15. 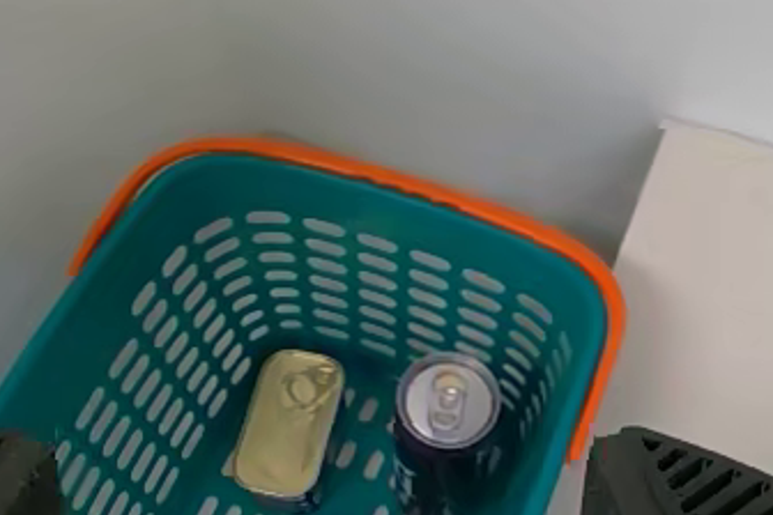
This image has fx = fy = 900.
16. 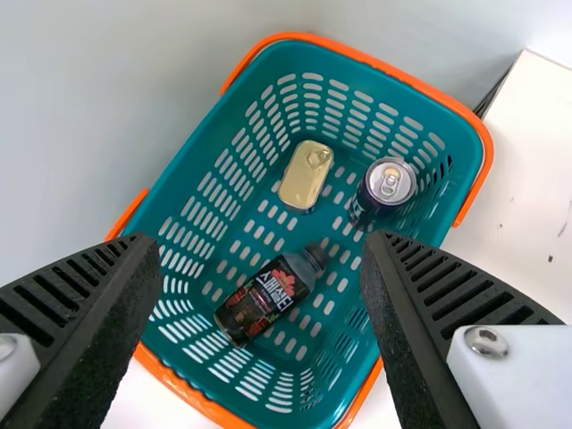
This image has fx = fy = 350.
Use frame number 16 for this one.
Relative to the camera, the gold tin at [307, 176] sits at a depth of 492 mm.
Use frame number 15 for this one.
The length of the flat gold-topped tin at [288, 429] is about 102 mm.
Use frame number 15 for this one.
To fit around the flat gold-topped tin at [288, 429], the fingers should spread 56 mm.
